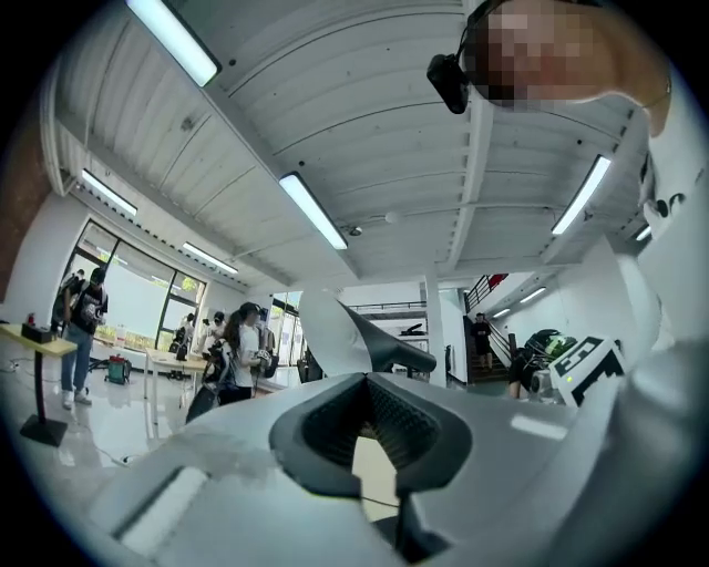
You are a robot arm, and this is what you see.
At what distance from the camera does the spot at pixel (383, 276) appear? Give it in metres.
2.89
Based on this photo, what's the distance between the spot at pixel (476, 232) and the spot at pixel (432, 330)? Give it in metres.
1.53
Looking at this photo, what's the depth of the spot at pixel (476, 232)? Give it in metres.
1.90
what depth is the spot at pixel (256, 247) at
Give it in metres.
2.37
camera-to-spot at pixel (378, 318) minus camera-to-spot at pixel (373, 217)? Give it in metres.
0.83
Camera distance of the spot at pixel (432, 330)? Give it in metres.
2.34
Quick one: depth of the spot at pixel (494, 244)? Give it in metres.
2.07
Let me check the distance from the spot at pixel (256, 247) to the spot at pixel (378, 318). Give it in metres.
2.25
